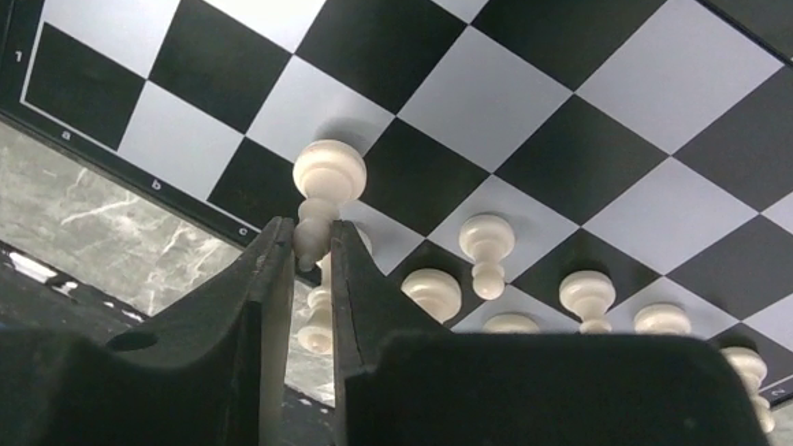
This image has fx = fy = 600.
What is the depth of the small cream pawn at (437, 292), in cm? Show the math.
Actual size ≈ 1.9 cm
Endpoints: (414, 272), (458, 311)
Apparent size = √((458 − 414)² + (311 − 272)²) = 59 px
Distance from the camera = focal length × actual size ÷ apparent size = 600 × 1.9 ÷ 59 = 19.3 cm
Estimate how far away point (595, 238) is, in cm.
17.1
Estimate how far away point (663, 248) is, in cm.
16.9
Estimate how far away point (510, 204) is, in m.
0.17
